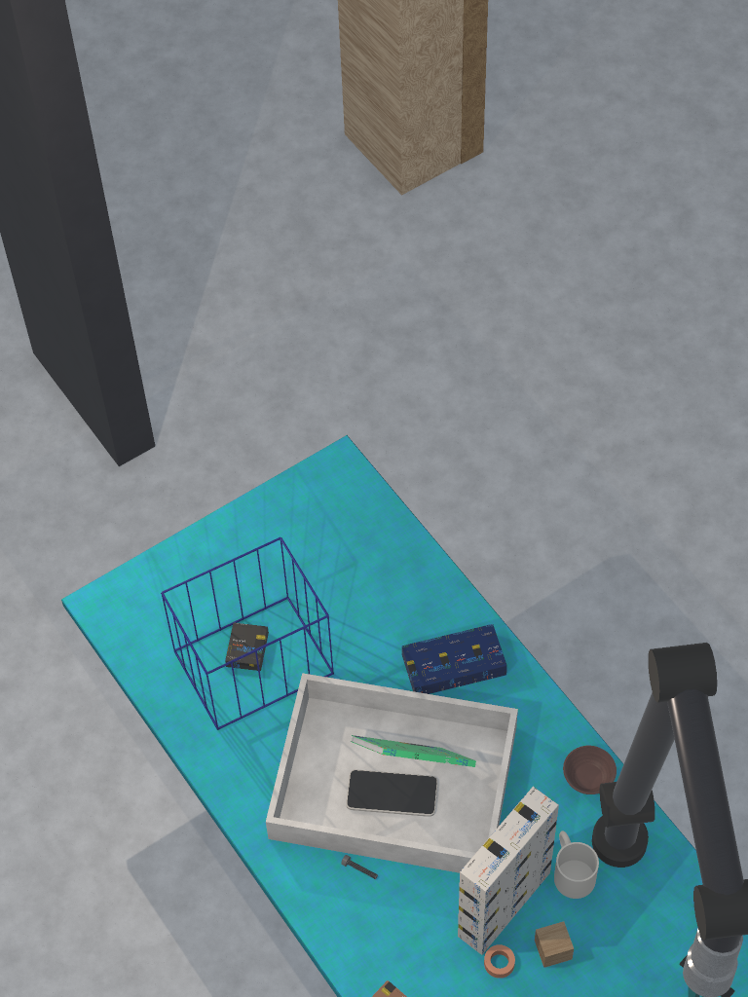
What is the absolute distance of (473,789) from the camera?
3.61 meters

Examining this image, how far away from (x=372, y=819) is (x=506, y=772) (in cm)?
25.6

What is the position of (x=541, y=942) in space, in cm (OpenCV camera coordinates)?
(28.4, 75.6, 339.9)

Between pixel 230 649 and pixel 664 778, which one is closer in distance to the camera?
pixel 230 649

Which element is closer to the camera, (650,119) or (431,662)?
(431,662)

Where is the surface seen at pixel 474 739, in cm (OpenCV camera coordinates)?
(18.5, 44.2, 366.5)

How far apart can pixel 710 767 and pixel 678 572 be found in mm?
1925

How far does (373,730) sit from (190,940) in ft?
2.65

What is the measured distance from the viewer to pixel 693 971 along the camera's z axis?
2.85 m

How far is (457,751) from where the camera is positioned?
11.983ft

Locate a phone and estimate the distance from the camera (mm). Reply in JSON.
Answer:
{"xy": [392, 793], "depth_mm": 3601}

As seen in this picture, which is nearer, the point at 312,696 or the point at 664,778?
the point at 312,696

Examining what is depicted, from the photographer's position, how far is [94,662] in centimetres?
455.2

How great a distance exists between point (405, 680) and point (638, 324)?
5.379ft

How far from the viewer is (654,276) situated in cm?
513.2

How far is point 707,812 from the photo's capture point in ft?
9.00

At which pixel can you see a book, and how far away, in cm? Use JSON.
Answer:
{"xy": [413, 751], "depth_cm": 349.5}

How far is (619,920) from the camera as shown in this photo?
347.1cm

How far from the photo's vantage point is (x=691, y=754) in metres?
2.75
